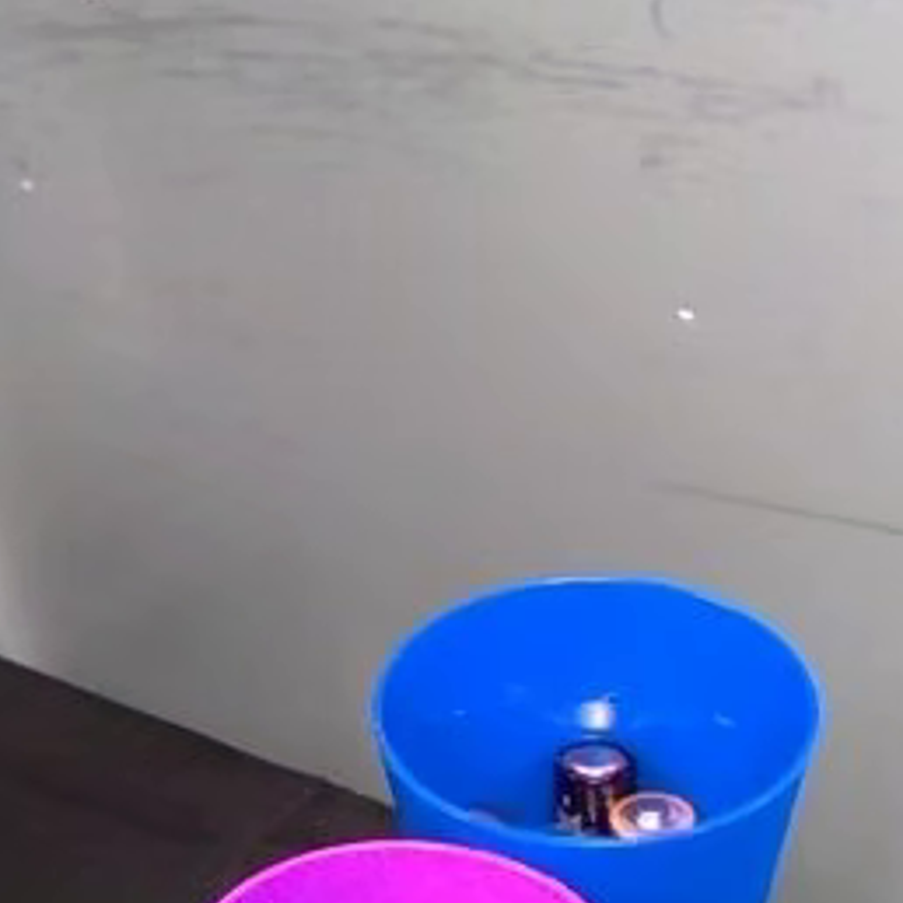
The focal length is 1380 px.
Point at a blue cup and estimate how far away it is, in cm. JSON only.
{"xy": [530, 670], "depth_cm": 23.5}
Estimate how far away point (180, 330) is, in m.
0.80
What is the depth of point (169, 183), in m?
0.74
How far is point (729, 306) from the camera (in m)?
0.60
